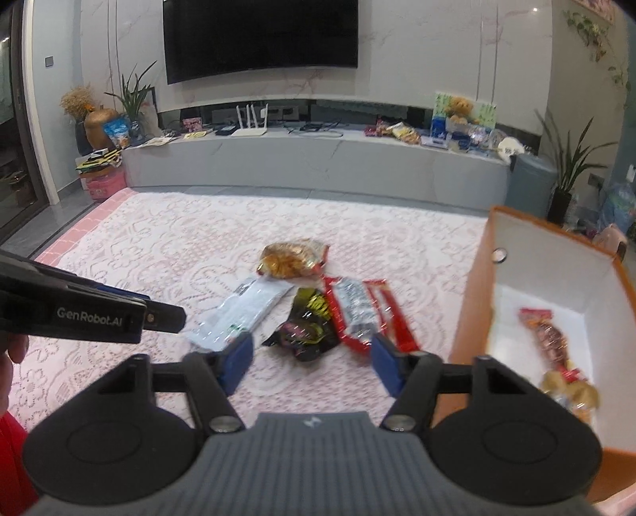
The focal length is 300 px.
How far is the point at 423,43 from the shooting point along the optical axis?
46.77 inches

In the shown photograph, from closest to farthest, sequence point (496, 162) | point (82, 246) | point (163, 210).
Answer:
point (82, 246)
point (163, 210)
point (496, 162)

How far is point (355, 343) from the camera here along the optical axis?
26.2 cm

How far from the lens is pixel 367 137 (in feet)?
4.777

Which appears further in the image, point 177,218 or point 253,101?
point 253,101

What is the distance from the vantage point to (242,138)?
148.7cm

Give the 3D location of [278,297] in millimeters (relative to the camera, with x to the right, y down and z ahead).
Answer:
(-40, 31, 323)

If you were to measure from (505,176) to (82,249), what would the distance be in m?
1.737

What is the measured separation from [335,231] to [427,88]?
1.438 m

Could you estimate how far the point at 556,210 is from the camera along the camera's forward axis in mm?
1337

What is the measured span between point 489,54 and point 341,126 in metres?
1.022

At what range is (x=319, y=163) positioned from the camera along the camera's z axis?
1.507 metres

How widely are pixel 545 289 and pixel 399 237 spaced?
0.239 metres

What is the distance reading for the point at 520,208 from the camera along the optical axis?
1.225 metres

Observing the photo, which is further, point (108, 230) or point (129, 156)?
point (129, 156)

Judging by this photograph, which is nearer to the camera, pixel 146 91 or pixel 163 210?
pixel 163 210

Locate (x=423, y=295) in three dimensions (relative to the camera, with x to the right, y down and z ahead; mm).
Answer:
(131, 32, 341)

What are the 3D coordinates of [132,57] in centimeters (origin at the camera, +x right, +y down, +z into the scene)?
(-130.9, -152.2, 141.6)

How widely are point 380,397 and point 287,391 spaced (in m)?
0.080

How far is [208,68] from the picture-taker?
1395 mm

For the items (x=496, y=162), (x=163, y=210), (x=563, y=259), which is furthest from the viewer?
(x=496, y=162)

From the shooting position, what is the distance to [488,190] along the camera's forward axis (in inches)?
53.83

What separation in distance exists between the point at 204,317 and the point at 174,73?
1.882 meters
